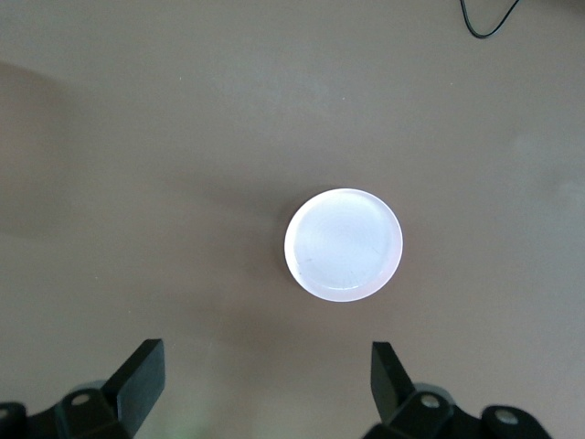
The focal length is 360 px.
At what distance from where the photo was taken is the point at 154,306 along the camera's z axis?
596 millimetres

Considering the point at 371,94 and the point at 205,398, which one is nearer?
the point at 371,94

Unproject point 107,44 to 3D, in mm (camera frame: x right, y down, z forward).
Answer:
(-271, -255, 506)

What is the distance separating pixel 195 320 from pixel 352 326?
0.881ft

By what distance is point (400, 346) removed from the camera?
2.010 feet

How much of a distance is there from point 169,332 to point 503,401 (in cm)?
61.2

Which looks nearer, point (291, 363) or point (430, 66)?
point (430, 66)

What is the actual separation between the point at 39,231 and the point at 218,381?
39.1 centimetres

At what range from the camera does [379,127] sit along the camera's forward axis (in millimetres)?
532

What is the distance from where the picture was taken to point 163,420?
646 mm

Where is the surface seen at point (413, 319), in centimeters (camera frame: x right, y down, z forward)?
(20.3, 16.8, 60.1)

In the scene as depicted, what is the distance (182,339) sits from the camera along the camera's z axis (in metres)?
0.610

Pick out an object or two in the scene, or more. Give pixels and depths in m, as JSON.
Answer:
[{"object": "pale pink plate", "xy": [345, 244], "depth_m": 0.566}]

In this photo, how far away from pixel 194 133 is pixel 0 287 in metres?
0.424

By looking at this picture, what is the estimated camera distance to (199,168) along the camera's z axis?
0.545m

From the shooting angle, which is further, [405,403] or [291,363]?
[291,363]

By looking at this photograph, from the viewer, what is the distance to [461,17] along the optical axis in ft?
1.635

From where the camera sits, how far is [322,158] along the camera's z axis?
1.779 ft
